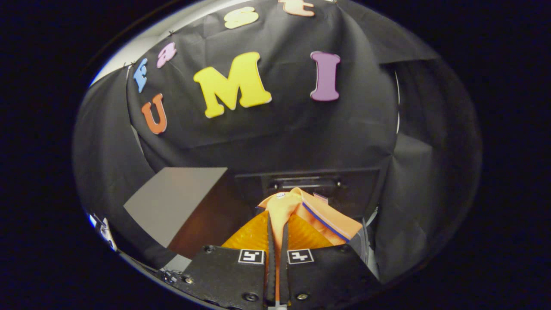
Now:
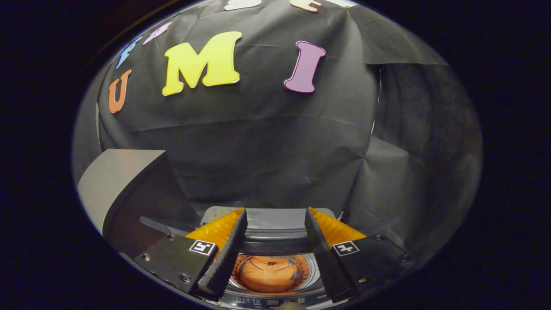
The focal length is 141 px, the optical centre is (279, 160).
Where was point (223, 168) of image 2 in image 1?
[269, 172]
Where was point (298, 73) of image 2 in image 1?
[321, 83]
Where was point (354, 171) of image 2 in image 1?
[384, 168]
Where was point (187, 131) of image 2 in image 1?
[235, 144]
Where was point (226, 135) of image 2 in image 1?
[269, 145]
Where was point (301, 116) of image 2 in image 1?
[332, 122]
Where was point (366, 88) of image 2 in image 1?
[384, 87]
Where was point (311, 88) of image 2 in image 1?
[336, 95]
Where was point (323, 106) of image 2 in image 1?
[350, 111]
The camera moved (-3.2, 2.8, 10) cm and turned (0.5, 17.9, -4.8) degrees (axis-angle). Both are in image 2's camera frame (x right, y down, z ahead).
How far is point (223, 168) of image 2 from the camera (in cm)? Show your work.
In image 1: (269, 172)
Lens distortion: small
With the camera's turn undone = (269, 172) rotated by (-0.5, -17.9, 4.8) degrees = (221, 171)
Shift in y = 171 - 168 = 3 px, too small to triangulate
Estimated depth ≈ 70.1 cm
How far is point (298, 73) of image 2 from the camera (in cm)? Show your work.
In image 1: (321, 83)
Lens distortion: too large to triangulate
Estimated depth ≈ 46.3 cm
